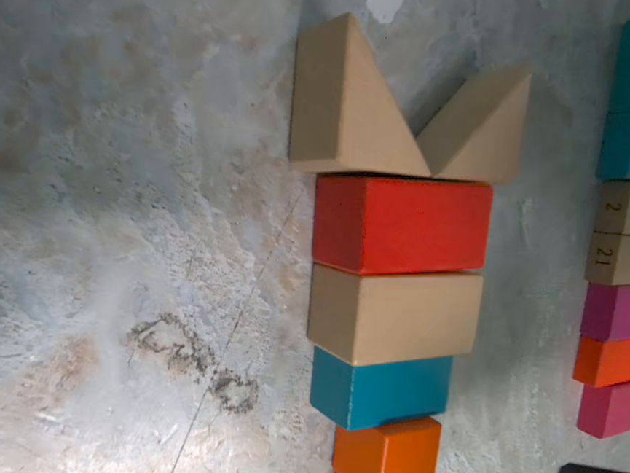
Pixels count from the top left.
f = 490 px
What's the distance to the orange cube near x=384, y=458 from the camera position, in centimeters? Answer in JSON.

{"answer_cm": 18.1}

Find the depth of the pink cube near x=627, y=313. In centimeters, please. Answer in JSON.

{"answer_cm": 26.2}

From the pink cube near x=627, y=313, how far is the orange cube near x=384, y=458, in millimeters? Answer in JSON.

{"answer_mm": 179}

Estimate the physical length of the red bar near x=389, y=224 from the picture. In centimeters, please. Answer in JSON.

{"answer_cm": 6.5}

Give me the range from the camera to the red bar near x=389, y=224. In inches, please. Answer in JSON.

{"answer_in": 6.4}

